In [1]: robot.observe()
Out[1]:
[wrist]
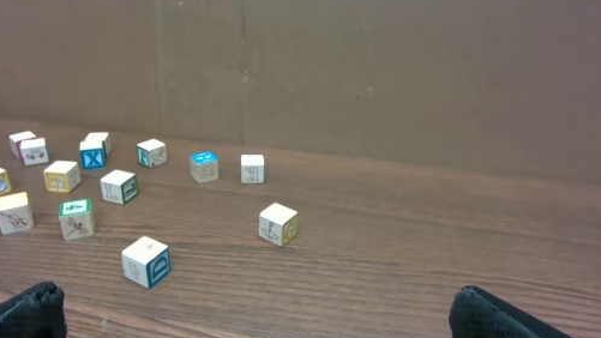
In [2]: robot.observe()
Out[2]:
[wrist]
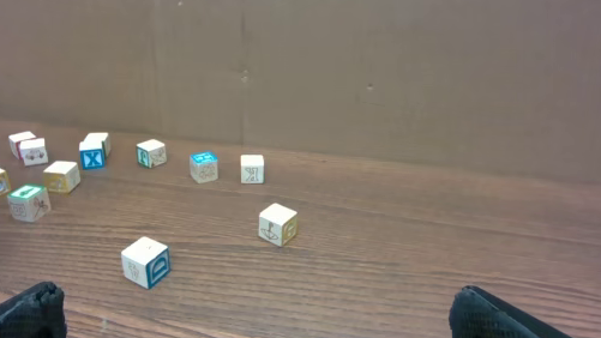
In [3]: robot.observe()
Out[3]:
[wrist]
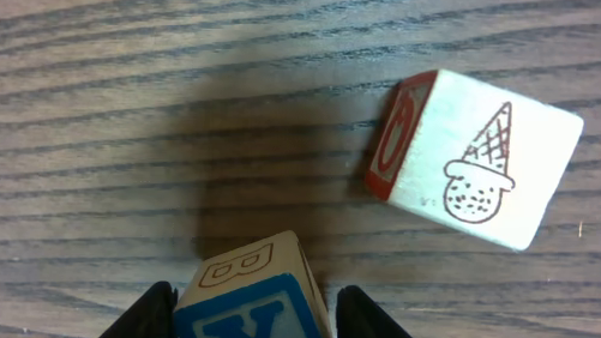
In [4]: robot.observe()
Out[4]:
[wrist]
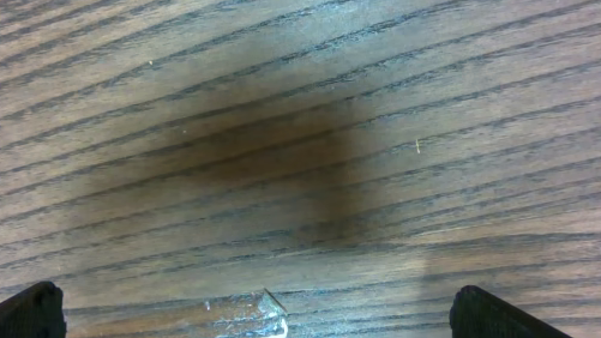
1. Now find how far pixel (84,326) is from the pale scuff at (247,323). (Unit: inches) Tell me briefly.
Around 2.1 in.
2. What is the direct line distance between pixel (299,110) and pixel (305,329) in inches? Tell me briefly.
Somewhere around 2.6 in.
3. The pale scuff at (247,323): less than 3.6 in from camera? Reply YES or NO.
NO.
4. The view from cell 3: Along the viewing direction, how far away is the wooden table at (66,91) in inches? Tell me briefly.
Close to 4.2 in.
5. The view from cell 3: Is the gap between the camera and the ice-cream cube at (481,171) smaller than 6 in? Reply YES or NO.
YES.
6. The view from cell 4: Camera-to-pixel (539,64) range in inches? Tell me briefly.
I'd estimate 4.3 in.
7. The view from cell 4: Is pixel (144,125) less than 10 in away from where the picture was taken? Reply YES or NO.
YES.
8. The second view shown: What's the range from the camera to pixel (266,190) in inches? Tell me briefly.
Pixel (266,190) sits about 20.2 in away.
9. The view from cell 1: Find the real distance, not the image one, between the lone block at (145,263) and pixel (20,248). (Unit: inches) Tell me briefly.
The distance is about 6.2 in.
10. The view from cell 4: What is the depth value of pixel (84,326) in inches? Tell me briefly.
It's about 4.8 in away.
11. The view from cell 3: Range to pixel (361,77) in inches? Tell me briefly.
Pixel (361,77) sits about 4.2 in away.
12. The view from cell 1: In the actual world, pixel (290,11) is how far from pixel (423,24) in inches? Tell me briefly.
It's about 7.3 in.
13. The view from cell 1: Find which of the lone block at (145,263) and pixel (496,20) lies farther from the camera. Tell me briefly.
Pixel (496,20) is the farther one.
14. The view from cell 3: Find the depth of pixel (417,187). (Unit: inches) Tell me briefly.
Roughly 3.2 in from the viewpoint.
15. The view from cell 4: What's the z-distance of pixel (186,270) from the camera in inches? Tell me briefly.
I'd say 4.6 in.
